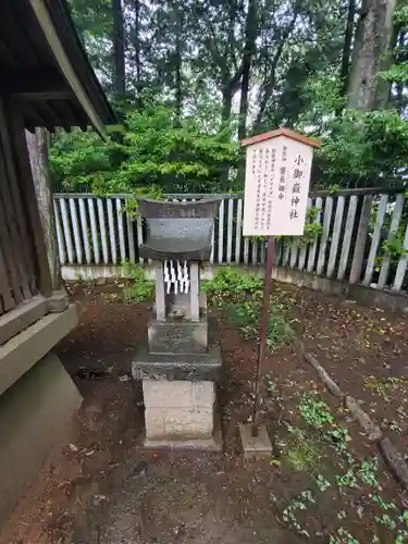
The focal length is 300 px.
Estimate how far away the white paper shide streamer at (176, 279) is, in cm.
252.9
